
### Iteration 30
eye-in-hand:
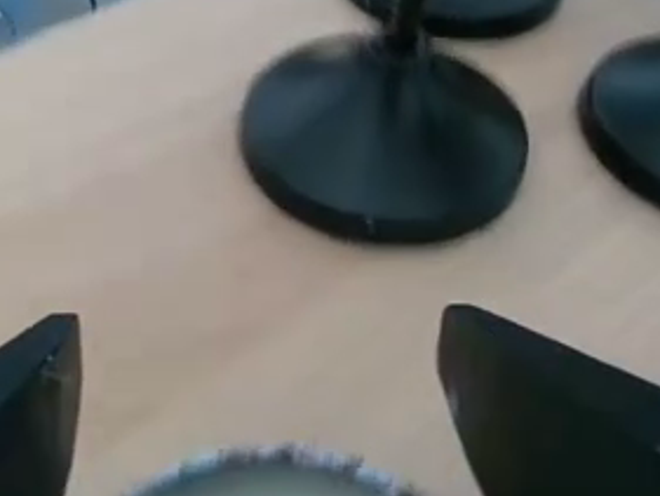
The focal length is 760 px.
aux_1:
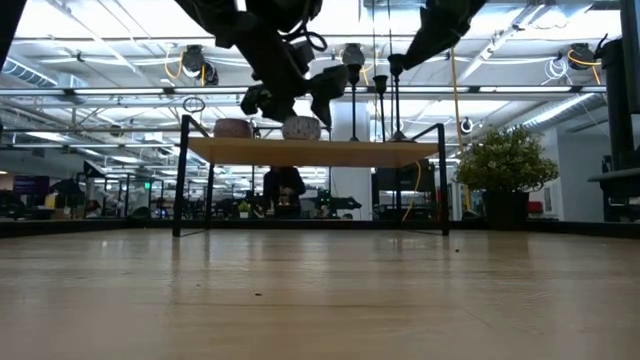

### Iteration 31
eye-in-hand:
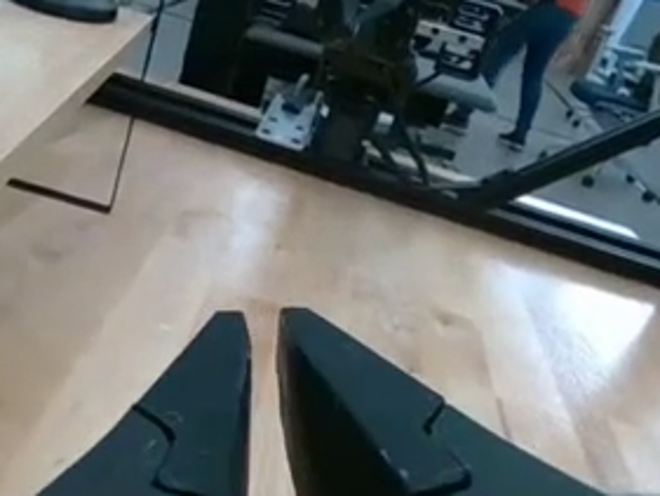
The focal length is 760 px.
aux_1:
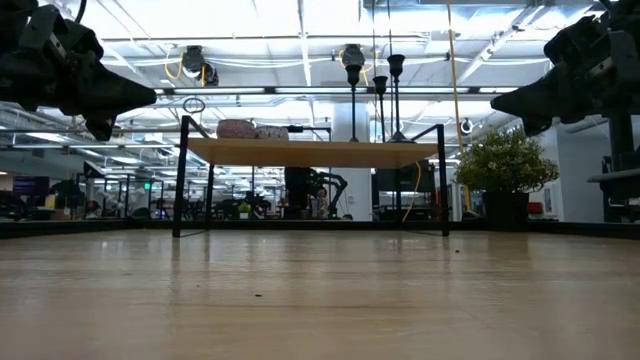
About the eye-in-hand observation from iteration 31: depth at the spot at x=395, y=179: 30.4 inches
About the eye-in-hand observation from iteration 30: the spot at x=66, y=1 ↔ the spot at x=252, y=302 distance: 77.4 inches
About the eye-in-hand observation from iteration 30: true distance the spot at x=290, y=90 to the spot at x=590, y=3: 4.3 inches
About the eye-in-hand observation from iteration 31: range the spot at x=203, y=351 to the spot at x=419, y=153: 28.1 inches
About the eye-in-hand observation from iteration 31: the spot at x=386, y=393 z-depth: 3.2 inches
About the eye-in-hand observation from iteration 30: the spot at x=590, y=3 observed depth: 9.4 inches
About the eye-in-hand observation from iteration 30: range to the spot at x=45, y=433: 3.3 inches
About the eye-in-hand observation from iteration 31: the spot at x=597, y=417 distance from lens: 20.5 inches
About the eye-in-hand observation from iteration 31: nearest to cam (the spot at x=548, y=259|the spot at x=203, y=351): the spot at x=203, y=351
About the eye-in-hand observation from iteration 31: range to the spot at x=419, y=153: 31.0 inches
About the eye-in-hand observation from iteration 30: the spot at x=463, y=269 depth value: 6.6 inches
